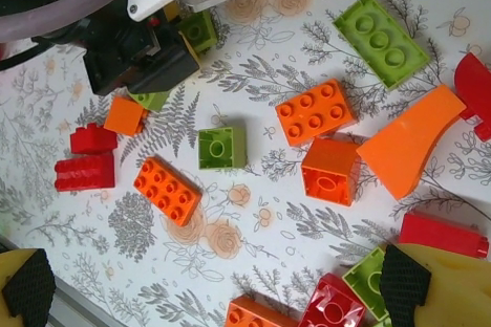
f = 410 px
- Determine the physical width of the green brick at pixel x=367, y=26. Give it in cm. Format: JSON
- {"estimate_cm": 3.1}
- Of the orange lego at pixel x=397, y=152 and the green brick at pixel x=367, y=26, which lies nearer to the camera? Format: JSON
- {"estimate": "orange lego"}
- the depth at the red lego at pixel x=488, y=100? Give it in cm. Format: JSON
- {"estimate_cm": 22.1}
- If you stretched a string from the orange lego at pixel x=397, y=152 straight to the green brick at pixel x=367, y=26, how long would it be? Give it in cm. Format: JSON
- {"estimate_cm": 9.3}
